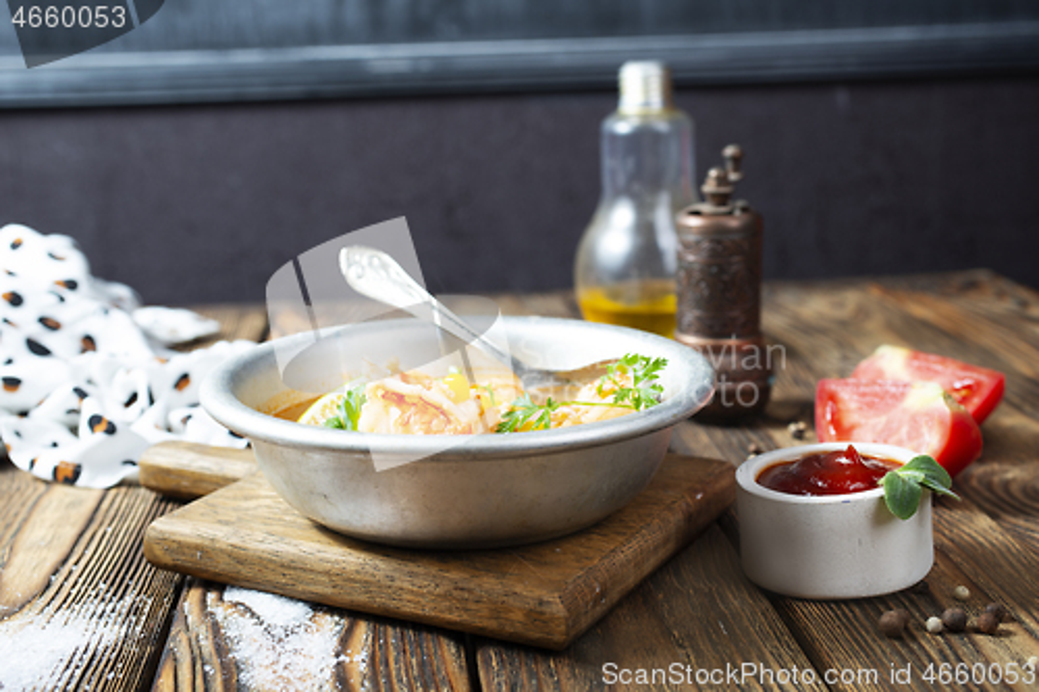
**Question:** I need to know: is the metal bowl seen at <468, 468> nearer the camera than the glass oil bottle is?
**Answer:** Yes.

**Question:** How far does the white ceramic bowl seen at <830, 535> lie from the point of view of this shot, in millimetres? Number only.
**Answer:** 522

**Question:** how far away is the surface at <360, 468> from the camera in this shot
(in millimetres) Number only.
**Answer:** 507

